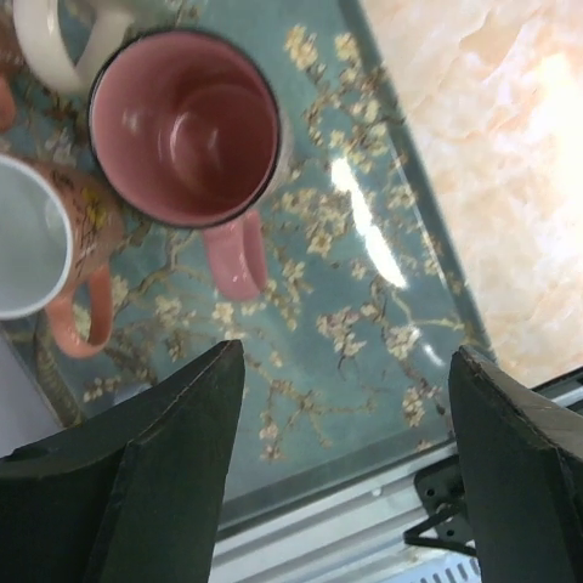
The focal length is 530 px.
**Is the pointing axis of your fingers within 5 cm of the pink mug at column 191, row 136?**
No

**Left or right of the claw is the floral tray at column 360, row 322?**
Right

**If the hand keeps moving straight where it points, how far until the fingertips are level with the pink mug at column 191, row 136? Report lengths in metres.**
0.21 m

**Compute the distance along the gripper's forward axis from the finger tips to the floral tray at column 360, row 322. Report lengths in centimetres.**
14 cm

